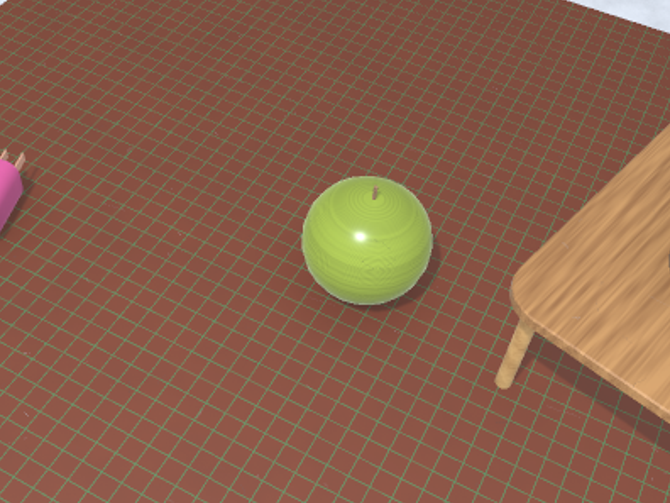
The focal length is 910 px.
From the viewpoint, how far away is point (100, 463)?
50.7 cm

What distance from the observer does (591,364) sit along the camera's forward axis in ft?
1.547

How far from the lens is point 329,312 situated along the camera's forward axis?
591mm

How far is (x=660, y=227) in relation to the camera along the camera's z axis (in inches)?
21.04

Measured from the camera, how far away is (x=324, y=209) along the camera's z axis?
1.836 ft

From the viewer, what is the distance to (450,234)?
2.118ft

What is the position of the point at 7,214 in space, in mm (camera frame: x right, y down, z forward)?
(-223, -25, 606)

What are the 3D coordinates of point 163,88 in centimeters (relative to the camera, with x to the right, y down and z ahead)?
(-13.7, -13.0, 72.2)

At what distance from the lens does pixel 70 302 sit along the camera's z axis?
577 mm

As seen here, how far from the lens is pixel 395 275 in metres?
0.552

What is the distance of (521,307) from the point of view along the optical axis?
1.599 ft
